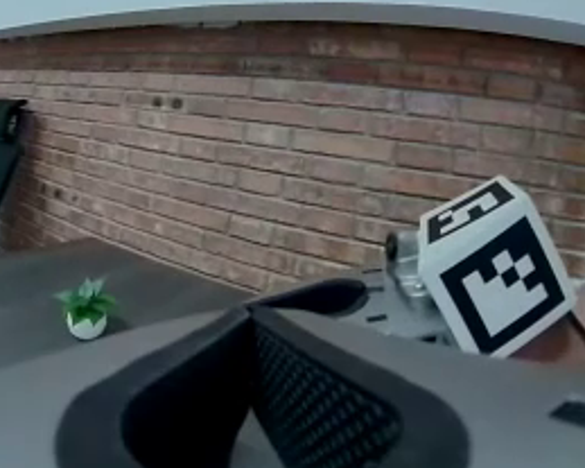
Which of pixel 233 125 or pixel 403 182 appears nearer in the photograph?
pixel 403 182

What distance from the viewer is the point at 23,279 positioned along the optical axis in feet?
2.055

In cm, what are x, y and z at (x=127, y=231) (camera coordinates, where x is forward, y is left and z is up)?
(95.7, 48.6, -1.0)

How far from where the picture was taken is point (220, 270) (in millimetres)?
895

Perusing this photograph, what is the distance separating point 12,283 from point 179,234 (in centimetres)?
43.4

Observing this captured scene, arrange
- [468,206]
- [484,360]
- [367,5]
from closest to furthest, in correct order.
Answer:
[484,360] < [468,206] < [367,5]

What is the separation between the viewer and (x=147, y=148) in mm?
894

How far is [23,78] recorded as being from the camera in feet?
3.314

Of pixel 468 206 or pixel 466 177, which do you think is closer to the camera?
pixel 468 206

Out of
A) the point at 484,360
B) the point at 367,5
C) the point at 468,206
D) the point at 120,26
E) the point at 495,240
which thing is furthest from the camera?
the point at 120,26

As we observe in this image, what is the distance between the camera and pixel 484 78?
654mm

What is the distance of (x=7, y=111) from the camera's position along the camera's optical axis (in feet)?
2.964

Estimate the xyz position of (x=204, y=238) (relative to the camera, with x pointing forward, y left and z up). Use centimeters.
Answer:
(89.2, 23.0, -1.7)

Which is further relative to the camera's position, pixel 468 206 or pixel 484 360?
pixel 468 206

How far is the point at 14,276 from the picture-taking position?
621 mm

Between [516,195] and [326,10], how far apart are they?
0.630m

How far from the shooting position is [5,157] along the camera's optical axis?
2.888 feet

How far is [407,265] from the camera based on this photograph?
217 millimetres

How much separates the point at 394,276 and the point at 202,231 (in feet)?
2.410

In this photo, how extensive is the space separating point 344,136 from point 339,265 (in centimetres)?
29.7

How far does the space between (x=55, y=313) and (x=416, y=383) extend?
67.4cm

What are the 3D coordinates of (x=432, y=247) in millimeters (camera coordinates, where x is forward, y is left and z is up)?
(180, -73, -9)

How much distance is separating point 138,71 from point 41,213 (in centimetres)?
66.1
